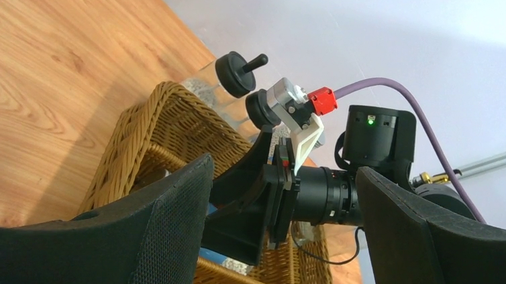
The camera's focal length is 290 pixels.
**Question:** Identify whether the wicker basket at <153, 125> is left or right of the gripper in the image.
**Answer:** The wicker basket at <153, 125>? left.

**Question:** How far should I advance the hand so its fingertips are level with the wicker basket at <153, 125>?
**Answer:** 10.6 cm or so.

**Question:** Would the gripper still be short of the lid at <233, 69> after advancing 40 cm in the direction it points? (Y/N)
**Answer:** N

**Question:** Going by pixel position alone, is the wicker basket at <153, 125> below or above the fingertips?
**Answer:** The wicker basket at <153, 125> appears above the fingertips in the image.

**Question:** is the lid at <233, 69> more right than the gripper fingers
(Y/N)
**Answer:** N

